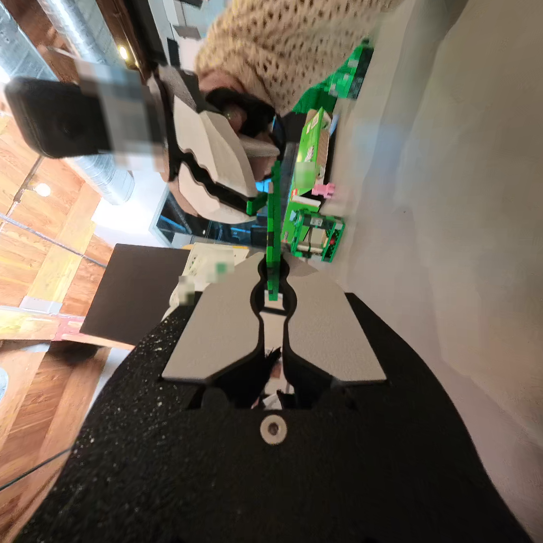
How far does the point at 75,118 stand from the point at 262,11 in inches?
6.36

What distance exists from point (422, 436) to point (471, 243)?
0.099m

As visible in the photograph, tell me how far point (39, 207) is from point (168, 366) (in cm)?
362.4

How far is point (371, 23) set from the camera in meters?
0.192

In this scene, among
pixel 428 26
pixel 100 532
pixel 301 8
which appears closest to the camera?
pixel 100 532

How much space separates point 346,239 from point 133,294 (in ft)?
1.996

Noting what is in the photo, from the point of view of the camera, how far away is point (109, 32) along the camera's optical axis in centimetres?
214.1

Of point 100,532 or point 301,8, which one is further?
point 301,8

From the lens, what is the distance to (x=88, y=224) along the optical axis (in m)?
2.897

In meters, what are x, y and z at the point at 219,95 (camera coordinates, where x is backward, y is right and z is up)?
(-0.146, -0.033, 0.113)

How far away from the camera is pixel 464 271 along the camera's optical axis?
0.110 meters

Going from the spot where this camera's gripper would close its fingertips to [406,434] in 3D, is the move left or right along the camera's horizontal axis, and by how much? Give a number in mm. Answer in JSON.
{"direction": "right", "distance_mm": 30}

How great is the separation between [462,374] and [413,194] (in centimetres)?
12.3

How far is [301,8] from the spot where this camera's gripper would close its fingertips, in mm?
193

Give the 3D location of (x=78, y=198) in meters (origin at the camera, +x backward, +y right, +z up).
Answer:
(-2.956, -2.501, 0.949)

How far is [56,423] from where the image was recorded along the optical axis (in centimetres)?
324.9

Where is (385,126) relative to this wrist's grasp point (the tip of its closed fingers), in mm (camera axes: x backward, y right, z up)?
(-101, 122, 146)

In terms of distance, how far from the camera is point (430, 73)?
175 millimetres

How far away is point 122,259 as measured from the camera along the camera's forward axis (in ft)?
2.305

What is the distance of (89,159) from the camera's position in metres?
2.297

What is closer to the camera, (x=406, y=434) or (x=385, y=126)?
(x=406, y=434)

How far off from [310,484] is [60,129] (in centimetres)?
23.0

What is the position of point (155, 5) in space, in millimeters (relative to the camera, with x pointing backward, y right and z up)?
(-3052, -1559, 3559)

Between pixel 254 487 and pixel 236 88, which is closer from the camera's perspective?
pixel 254 487

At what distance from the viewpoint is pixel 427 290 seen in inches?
5.25

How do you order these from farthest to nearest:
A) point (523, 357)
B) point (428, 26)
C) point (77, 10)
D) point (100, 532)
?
point (77, 10)
point (428, 26)
point (523, 357)
point (100, 532)

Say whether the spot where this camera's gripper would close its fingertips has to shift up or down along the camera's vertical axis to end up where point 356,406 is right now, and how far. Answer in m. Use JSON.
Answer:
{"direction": "down", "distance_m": 0.044}
